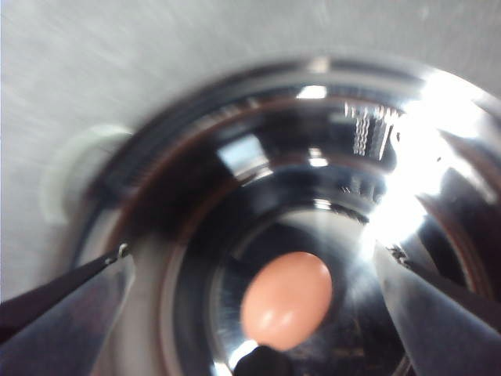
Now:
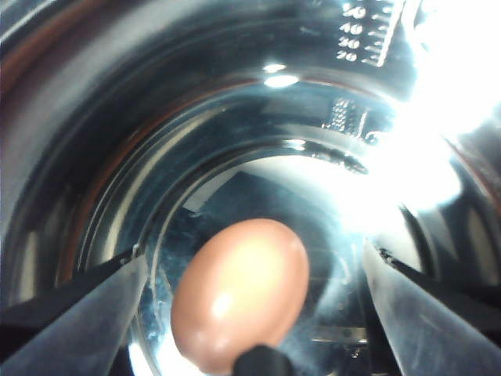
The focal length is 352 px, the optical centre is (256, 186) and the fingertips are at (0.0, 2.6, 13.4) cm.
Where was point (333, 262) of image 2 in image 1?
[348, 285]
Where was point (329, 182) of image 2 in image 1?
[346, 230]
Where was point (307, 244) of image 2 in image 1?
[330, 271]
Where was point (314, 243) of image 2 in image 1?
[335, 271]
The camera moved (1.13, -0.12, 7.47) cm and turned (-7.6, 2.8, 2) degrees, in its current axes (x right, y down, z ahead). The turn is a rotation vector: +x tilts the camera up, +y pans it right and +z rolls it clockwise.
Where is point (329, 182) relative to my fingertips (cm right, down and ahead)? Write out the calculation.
In image 1: (346, 230)
Lens distortion: small
With the camera's turn undone = (346, 230) rotated by (7.6, -2.8, -2) degrees = (328, 180)
Disparity in y = 180 - 182 = -2 px, too small to triangulate
Estimated depth ≈ 17.6 cm
Right of the camera = (x - centre x) · depth / focal length = (329 - 256) · 17.6 / 352 = 3.7 cm
Down from the camera = (y - centre y) · depth / focal length = (182 - 186) · 17.6 / 352 = -0.2 cm
From the fingertips = (right, down, depth) - fingertips = (3.7, -0.2, 17.6) - (0.0, 2.6, 13.4) = (3.7, -2.8, 4.2) cm
Would closing now pinch that exact spot? no
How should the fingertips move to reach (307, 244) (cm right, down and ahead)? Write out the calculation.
In image 1: (330, 271)
Lens distortion: small, but the shift is too small to rely on once the turn is undone
Estimated depth ≈ 17.4 cm
Right of the camera = (x - centre x) · depth / focal length = (307 - 256) · 17.4 / 352 = 2.5 cm
Down from the camera = (y - centre y) · depth / focal length = (244 - 186) · 17.4 / 352 = 2.9 cm
From the fingertips = (right, down, depth) - fingertips = (2.5, 2.9, 17.4) - (0.0, 2.6, 13.4) = (2.5, 0.3, 4.0) cm
Would closing now pinch that exact spot? no
